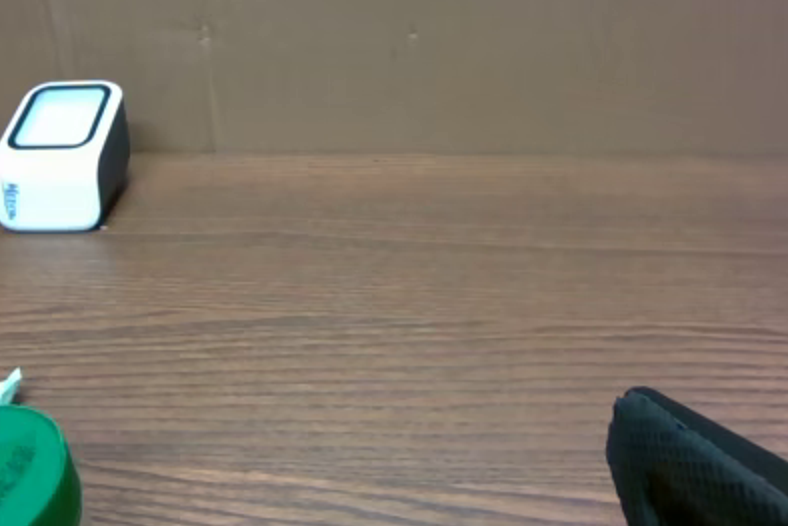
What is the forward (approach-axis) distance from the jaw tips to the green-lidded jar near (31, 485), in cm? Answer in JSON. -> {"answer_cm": 7.5}
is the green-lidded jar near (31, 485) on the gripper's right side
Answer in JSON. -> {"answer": false}
